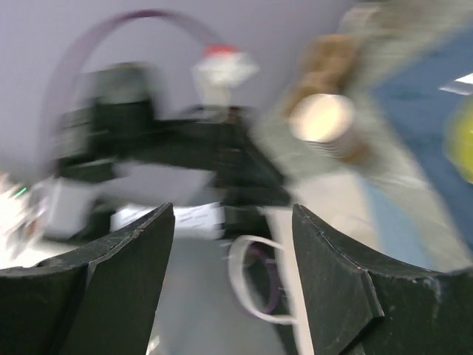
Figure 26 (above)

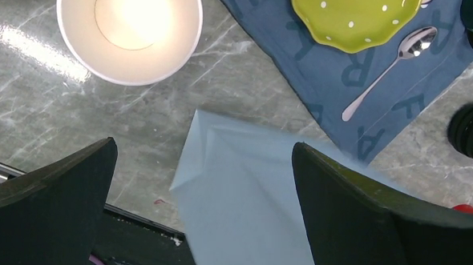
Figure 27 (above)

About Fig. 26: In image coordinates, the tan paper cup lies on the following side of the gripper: right.
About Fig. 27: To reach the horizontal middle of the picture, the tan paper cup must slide right.
